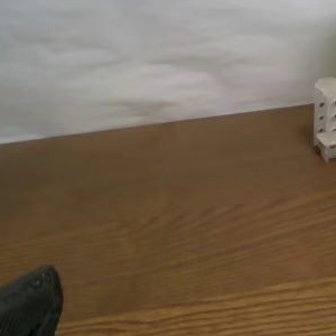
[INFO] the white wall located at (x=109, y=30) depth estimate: 22 inches
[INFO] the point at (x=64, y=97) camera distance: 25 inches
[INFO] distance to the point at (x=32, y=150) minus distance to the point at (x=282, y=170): 7 inches
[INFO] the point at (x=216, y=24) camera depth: 22 inches
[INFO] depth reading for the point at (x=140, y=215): 17 inches
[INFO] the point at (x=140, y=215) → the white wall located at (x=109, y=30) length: 12 inches
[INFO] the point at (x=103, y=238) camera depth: 16 inches
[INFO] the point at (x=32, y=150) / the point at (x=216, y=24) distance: 14 inches
